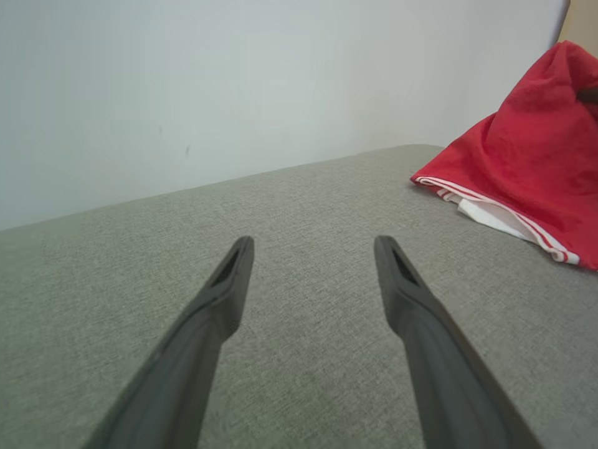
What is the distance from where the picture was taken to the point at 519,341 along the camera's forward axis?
16.3cm

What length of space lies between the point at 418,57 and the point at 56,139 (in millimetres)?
700

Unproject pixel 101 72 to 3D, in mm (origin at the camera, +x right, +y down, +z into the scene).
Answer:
(-253, -195, 388)

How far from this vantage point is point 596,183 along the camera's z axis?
272 millimetres

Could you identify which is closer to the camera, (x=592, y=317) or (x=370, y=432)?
(x=370, y=432)

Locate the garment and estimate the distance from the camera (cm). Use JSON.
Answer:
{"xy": [540, 156], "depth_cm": 29.7}

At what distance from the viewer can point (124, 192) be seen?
45.3cm

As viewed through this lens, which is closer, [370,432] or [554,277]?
[370,432]

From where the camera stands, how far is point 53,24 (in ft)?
1.133

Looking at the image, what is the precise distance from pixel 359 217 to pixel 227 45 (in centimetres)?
35.6

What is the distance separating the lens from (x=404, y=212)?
0.986 ft

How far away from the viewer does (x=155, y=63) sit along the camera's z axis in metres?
0.417

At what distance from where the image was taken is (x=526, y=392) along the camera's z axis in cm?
13.6

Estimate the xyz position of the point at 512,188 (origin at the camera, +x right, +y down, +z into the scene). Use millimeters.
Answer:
(223, -38, 301)

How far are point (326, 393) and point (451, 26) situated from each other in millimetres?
854

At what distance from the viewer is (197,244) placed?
0.230 meters

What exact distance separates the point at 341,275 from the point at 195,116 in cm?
38.3

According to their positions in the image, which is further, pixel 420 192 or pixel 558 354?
pixel 420 192
